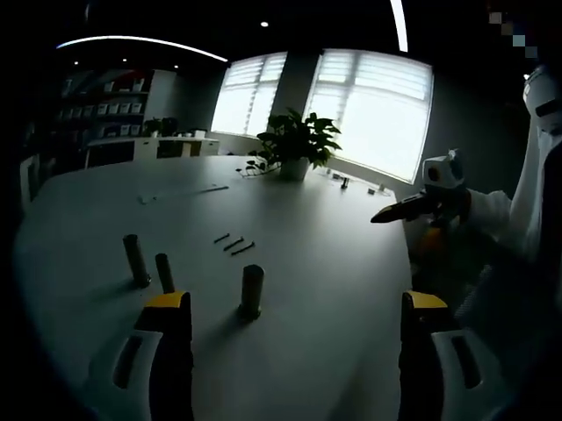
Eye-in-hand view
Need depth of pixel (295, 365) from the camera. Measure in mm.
136
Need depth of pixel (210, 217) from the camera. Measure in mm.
369
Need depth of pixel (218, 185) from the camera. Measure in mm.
578
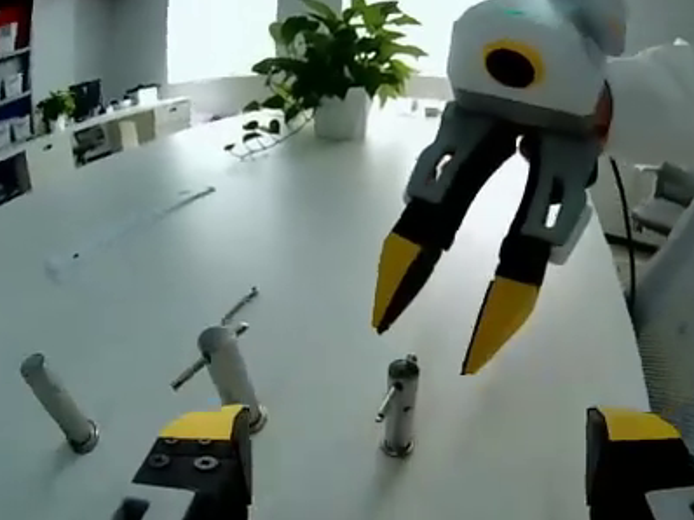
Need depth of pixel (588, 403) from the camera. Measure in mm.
189
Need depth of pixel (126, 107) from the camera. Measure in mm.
2938
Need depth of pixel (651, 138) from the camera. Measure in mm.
167
